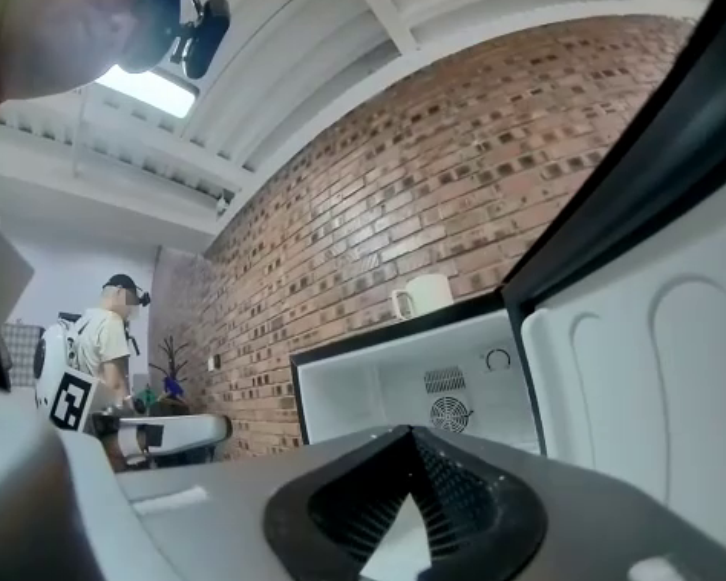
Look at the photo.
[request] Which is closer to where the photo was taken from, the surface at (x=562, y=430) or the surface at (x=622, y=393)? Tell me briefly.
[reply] The surface at (x=622, y=393).
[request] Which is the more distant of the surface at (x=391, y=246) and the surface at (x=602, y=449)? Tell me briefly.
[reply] Probably the surface at (x=391, y=246).
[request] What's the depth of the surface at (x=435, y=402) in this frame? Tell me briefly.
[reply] Depth: 427 millimeters.
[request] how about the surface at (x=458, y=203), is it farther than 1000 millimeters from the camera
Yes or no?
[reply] No
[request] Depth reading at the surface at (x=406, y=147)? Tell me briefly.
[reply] About 812 millimeters.
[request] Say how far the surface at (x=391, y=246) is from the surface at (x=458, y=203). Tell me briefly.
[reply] About 254 millimeters, straight-line.
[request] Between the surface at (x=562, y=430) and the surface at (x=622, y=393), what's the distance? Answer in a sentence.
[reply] I get 58 millimeters.
